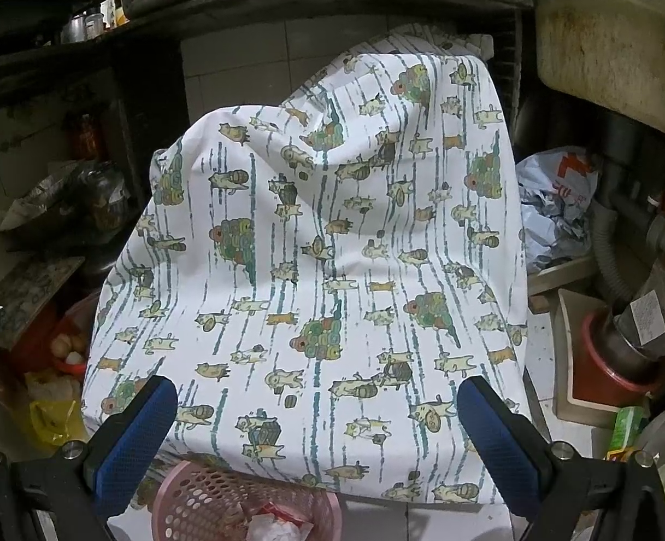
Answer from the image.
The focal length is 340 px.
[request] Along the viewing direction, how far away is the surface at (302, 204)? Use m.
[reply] 0.466 metres.
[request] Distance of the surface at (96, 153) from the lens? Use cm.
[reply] 72.2 centimetres.
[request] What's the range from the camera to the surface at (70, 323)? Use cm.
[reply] 53.8 centimetres.
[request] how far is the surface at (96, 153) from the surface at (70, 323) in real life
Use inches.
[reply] 19.2 inches.
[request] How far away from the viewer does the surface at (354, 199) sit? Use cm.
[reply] 45.4 centimetres.
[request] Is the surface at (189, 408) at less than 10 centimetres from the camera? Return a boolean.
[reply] False
